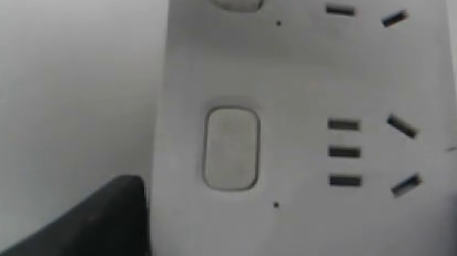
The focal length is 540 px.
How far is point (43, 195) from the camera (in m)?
0.131
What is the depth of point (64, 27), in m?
0.146
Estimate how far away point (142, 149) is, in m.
0.140
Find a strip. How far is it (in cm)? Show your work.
Pixel: (310, 72)
Edge pixels: (162, 90), (454, 90)
Size in the image = 454 - 162 = 292 px
Real size ≈ 6.9 cm
Distance from the camera = focal length × real size / size in the image = 540 × 6.9 / 292 = 12.8 cm
